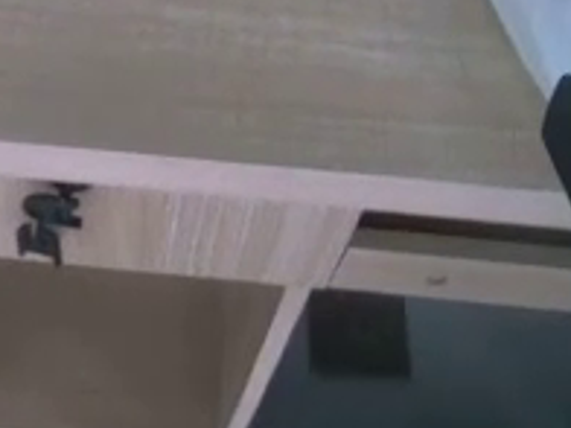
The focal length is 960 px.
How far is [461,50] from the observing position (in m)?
0.490

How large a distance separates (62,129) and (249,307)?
402 mm

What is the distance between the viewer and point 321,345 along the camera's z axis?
1192 millimetres

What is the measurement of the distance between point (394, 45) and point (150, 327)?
60.6 cm

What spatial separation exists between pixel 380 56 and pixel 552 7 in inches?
3.06

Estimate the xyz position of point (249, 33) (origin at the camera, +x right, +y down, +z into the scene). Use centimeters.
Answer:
(-1.9, -8.7, 47.1)

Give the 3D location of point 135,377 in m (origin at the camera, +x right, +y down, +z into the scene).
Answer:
(-0.156, 0.169, 0.996)

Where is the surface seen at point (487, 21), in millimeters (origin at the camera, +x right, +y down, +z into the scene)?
(96, -95, 504)

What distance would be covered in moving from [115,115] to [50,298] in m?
0.620

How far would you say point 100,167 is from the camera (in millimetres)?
428

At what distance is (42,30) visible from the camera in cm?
44.9

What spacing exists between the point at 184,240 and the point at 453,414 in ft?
2.408

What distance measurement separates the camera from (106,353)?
1.000m

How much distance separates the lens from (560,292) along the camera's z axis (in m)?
0.582

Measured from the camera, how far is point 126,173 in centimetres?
43.3

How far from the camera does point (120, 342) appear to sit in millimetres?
1008

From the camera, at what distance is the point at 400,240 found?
544 mm

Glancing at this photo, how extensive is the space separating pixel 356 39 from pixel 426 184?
8.4 cm
